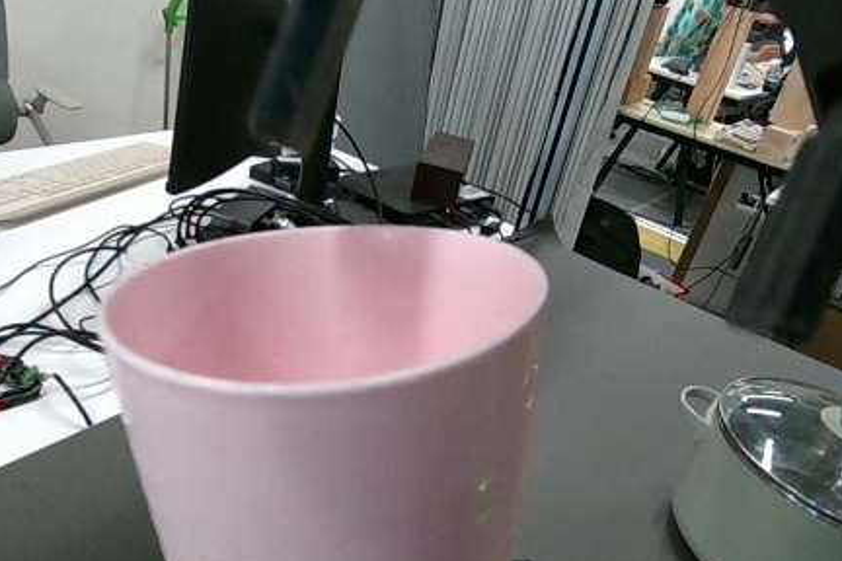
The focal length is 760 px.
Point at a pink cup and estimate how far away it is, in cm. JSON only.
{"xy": [326, 386], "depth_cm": 8.4}
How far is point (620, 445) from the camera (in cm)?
87.8
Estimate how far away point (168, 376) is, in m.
0.09
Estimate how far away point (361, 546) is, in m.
0.10
